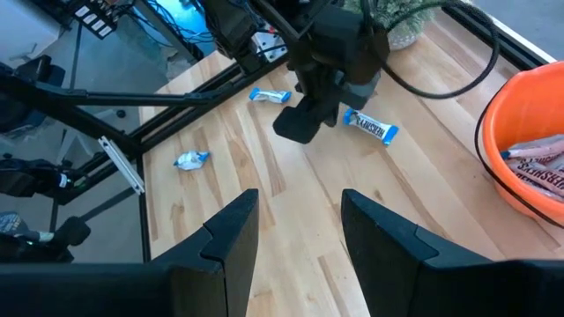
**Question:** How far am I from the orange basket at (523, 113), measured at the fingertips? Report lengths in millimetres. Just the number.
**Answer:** 357

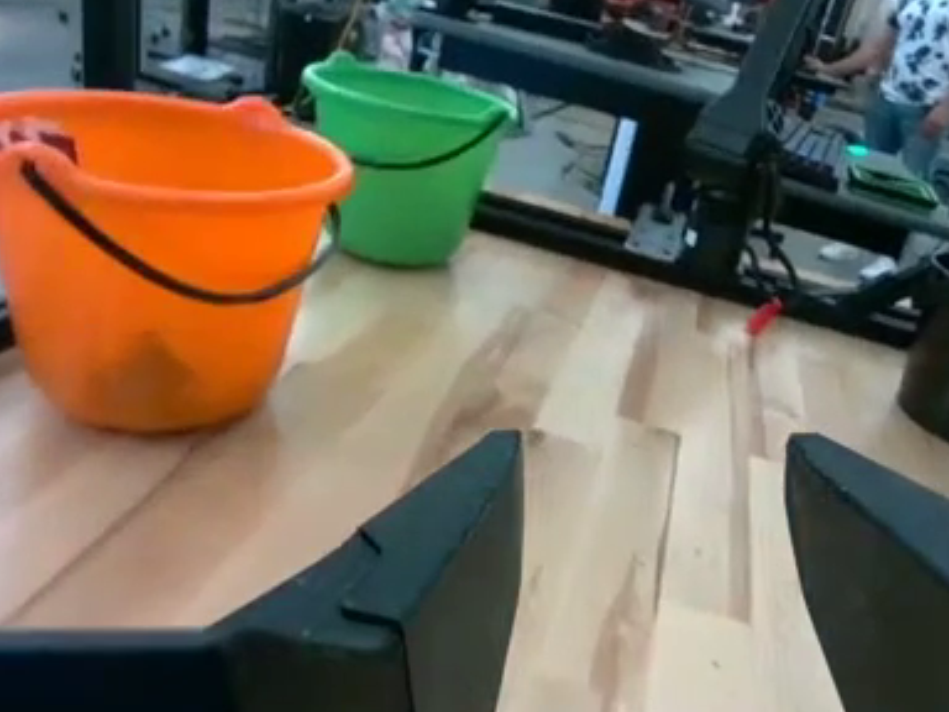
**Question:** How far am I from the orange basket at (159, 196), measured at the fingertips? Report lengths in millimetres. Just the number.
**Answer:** 267

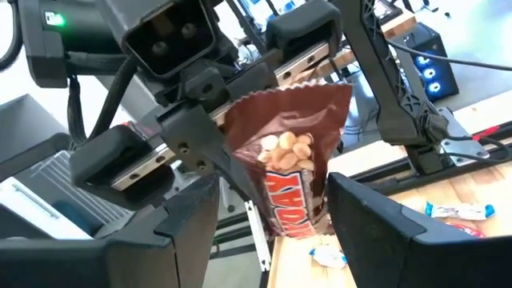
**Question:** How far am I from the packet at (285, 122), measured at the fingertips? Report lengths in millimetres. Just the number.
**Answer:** 33

